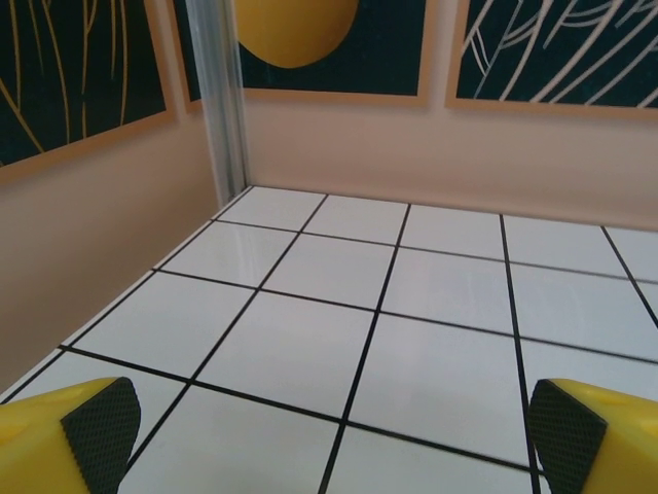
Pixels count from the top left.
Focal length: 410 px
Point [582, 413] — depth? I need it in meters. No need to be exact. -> 0.07
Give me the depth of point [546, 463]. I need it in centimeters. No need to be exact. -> 9
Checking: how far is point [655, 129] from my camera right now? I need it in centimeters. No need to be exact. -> 40
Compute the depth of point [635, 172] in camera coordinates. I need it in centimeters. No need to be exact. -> 42
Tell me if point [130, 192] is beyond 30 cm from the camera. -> Yes
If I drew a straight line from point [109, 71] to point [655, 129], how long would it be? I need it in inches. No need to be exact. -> 20
